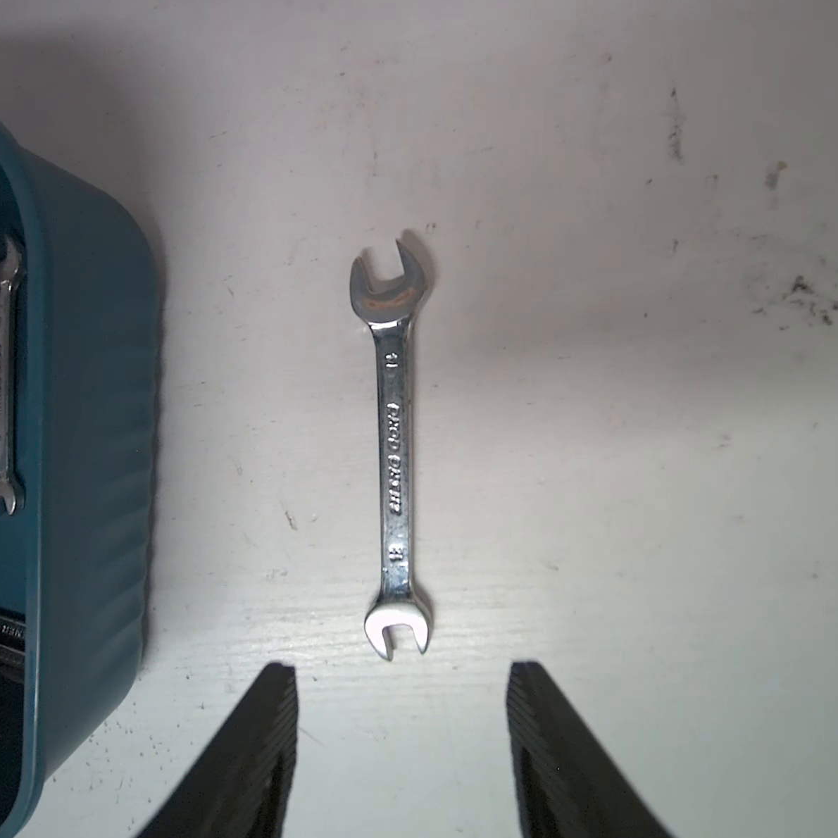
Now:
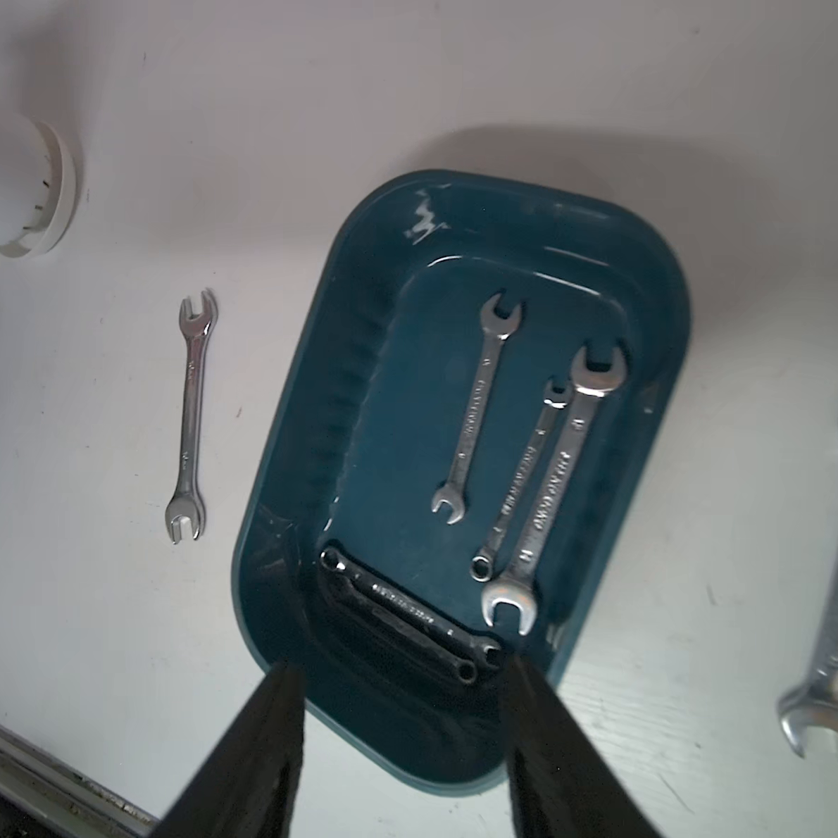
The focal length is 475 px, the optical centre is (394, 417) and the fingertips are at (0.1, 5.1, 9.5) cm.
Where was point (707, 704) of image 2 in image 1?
[313, 635]
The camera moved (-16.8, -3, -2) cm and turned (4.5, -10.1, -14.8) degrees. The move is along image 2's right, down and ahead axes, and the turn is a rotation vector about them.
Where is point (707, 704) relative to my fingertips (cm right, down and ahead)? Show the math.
In image 1: (313, 635)
Lens distortion: small
With the camera's turn undone = (313, 635) rotated by (-4.5, 10.1, 14.8) degrees = (337, 657)
Parallax in x = 337 - 707 = -370 px
Pixels from centre = 337 - 394 = -57 px
Depth = (focal length × move right - pixels from centre × move ahead) / parallax = (475 × (-16.8) - (-57) × (-2)) / (-370) = (-7980 - 114) / (-370) = -8094 / (-370) = 21.9 cm
Right of the camera ≈ 14.5 cm
Down from the camera ≈ 12.4 cm
Offset = (right, down, depth) - fingertips = (14.5, 12.4, 21.9) - (0.1, 5.1, 9.5) = (14.4, 7.3, 12.4) cm
Between the fingers? no
